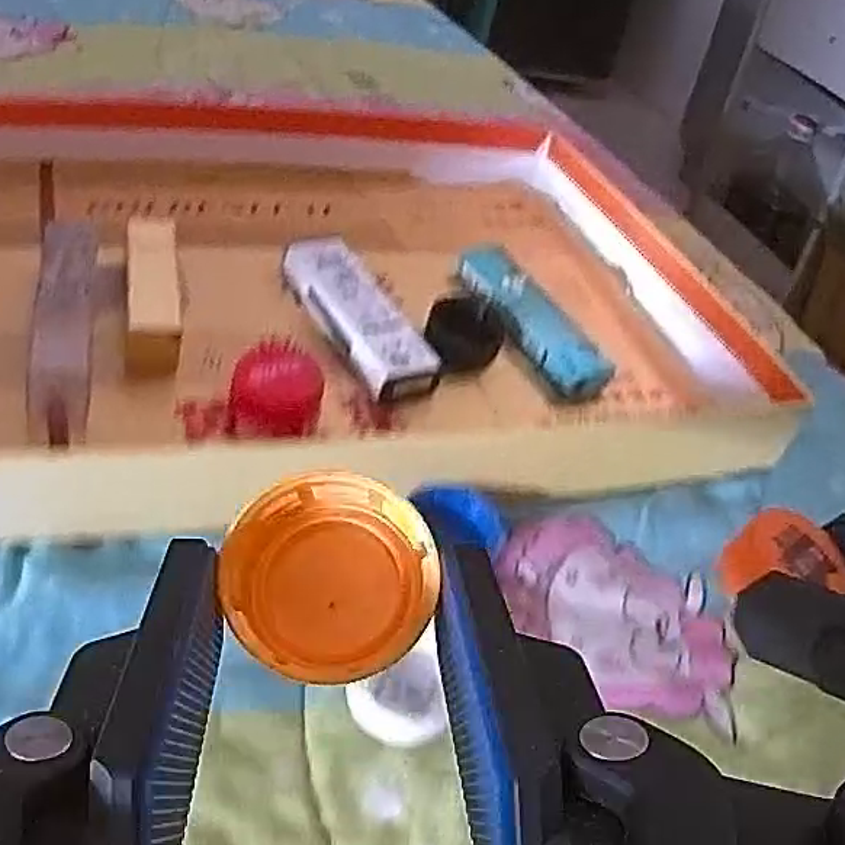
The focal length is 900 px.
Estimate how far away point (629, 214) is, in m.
0.405
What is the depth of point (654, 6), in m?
2.363
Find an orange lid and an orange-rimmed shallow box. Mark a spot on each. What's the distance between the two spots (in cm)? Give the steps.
Orange lid: at (331, 568), depth ≈ 12.2 cm
Orange-rimmed shallow box: at (533, 188), depth ≈ 46.9 cm
Difference across the image ≈ 15.4 cm
Depth difference = 46.9 - 12.2 = 34.7 cm
Total distance = sqrt(difference across the image^2 + depth difference^2) = sqrt(15.4^2 + 34.7^2) = 38.0 cm
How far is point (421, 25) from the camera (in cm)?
73.0
